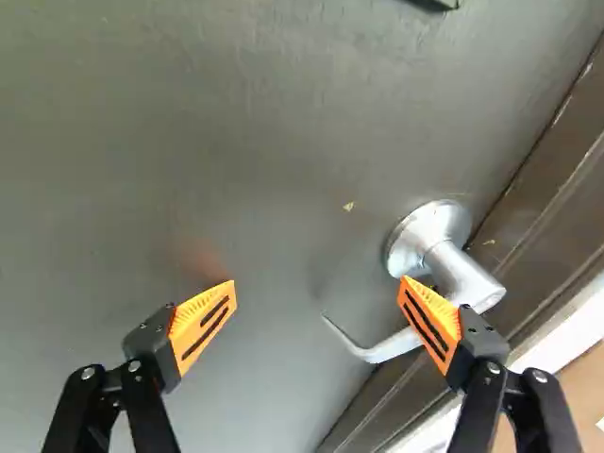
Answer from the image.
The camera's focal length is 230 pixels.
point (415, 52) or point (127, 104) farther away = point (415, 52)
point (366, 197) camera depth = 161 millimetres
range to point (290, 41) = 99 millimetres
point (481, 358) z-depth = 109 millimetres
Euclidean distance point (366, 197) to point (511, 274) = 160 millimetres
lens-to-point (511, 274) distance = 202 millimetres
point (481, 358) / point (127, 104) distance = 199 millimetres
